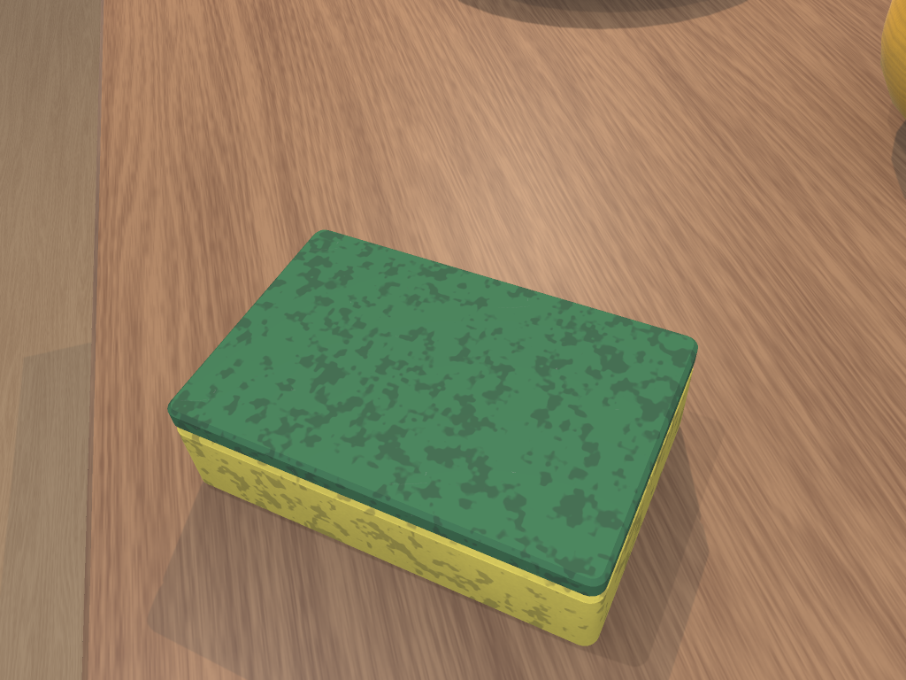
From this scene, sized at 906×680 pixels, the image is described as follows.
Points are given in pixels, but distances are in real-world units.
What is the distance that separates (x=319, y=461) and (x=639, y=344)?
0.240ft

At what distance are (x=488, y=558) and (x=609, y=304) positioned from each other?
9.6 cm

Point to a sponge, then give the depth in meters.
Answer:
(445, 425), 0.176 meters

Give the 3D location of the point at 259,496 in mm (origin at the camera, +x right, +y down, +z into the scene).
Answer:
(-44, 35, 193)

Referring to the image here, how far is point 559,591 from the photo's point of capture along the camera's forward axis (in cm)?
15.9

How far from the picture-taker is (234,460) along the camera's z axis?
0.607 ft

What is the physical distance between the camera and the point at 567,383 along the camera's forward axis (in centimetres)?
18.1

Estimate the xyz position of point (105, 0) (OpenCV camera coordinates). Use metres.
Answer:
(-0.152, -0.149, 0.376)

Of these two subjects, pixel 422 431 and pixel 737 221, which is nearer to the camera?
pixel 422 431

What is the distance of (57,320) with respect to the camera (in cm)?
128.6

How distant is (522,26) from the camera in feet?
1.114

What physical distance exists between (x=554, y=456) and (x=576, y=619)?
0.031m

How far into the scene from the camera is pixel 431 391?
182mm

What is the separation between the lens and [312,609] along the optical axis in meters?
0.183

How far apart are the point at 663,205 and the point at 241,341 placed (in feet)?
0.451

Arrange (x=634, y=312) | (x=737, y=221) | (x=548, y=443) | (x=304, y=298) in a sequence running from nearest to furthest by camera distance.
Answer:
1. (x=548, y=443)
2. (x=304, y=298)
3. (x=634, y=312)
4. (x=737, y=221)

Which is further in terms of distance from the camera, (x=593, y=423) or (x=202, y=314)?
(x=202, y=314)

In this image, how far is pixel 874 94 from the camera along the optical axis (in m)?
0.295
